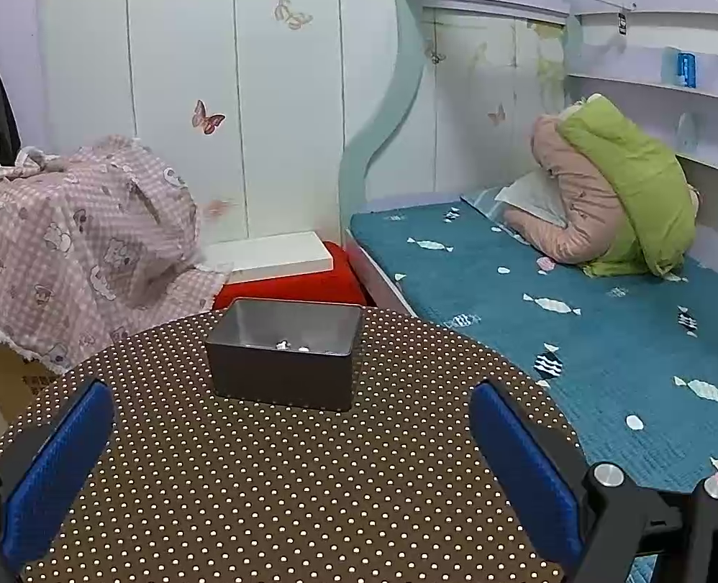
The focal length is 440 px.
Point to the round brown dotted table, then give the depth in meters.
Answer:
[291, 545], 0.281 meters

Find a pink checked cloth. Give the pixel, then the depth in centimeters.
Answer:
(74, 249), 81.3 centimeters

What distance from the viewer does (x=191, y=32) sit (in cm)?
129.9

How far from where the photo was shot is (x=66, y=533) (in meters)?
0.26

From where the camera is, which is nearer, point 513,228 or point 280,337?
point 280,337

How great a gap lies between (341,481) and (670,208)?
4.362ft

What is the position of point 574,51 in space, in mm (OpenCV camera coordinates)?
(1060, -1078, 1688)

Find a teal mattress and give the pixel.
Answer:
(650, 335)

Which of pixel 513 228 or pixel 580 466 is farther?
pixel 513 228

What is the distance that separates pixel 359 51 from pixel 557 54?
0.99 metres

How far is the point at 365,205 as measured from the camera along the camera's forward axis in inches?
69.75

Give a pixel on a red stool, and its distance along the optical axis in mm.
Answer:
(291, 286), 1463 mm

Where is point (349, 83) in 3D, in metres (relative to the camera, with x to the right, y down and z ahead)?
(-0.018, -0.783, 1.551)

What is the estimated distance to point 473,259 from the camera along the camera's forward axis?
4.592 ft

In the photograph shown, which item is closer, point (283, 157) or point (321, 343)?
point (321, 343)

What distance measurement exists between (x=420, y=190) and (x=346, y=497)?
5.335 feet

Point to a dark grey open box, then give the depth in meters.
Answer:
(283, 361), 0.396 meters

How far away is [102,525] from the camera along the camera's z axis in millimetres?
272

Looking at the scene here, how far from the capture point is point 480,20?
156.3 centimetres

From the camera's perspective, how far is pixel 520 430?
9.4 centimetres

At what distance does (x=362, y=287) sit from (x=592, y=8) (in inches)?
64.21

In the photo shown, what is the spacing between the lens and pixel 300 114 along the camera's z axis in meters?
1.55
